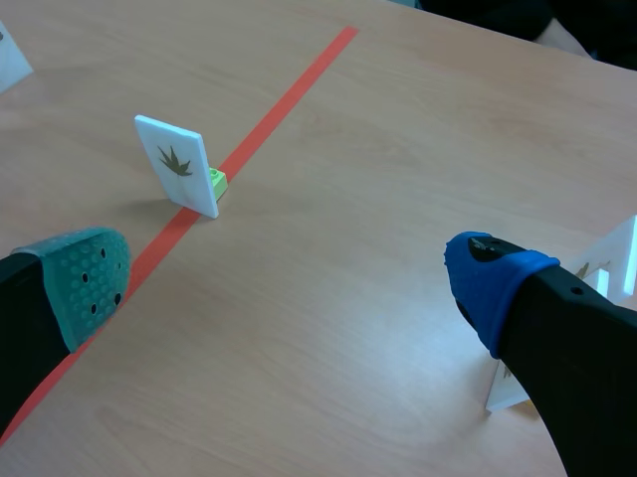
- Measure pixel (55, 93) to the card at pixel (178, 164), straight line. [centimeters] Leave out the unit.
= 25.8
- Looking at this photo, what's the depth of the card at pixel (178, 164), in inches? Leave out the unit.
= 12.3
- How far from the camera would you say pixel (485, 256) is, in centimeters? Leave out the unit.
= 9.6
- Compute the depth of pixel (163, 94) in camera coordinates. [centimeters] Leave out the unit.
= 45.2
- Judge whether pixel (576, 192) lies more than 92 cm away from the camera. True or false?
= False
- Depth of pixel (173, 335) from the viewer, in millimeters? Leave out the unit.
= 302
